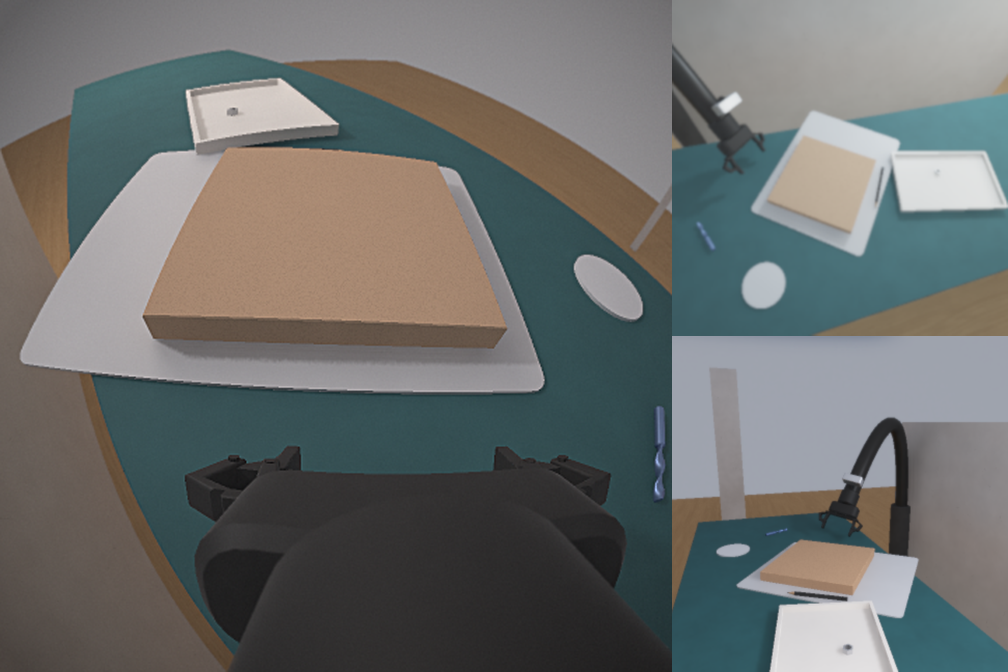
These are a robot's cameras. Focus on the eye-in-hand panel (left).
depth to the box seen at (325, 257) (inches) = 9
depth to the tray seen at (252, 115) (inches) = 18
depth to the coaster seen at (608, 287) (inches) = 11
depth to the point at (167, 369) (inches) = 8
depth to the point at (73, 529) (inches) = 18
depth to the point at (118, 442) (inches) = 7
